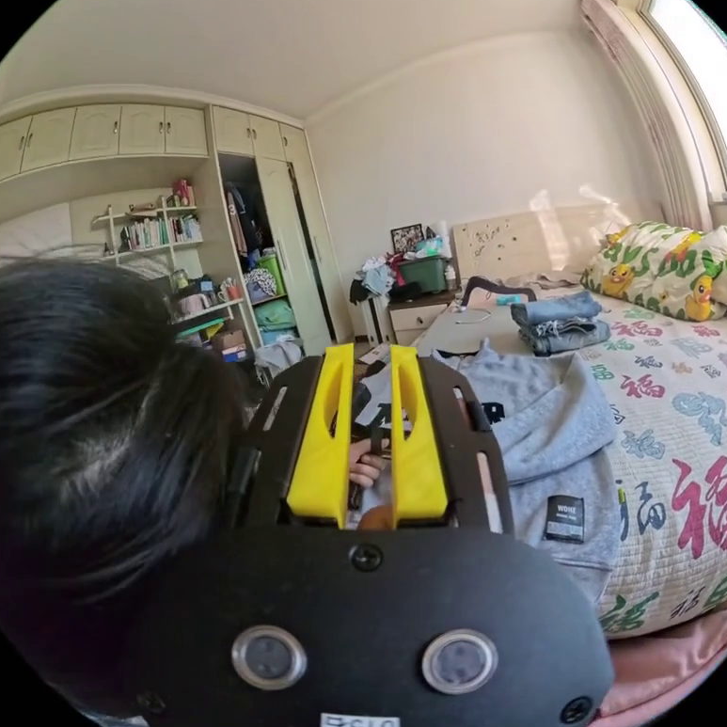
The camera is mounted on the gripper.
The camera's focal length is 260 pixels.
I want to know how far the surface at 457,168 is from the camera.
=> Approx. 224cm.
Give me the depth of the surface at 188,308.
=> Approx. 203cm.
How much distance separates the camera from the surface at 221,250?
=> Approx. 231cm.
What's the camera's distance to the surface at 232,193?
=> Approx. 224cm.
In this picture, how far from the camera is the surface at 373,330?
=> Approx. 284cm.
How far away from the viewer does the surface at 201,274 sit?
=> Approx. 255cm.
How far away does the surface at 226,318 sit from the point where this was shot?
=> Approx. 232cm.
